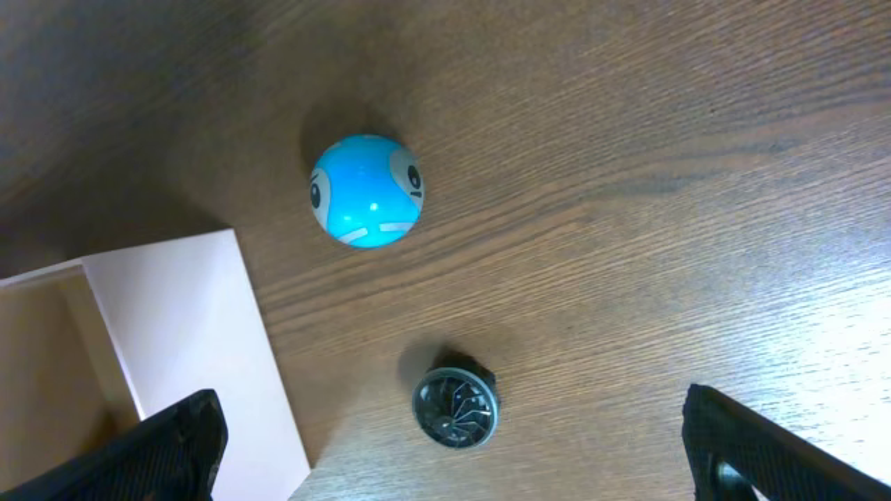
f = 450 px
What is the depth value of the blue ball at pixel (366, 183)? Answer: 22.0 centimetres from the camera.
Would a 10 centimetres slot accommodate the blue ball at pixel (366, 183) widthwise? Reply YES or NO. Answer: YES
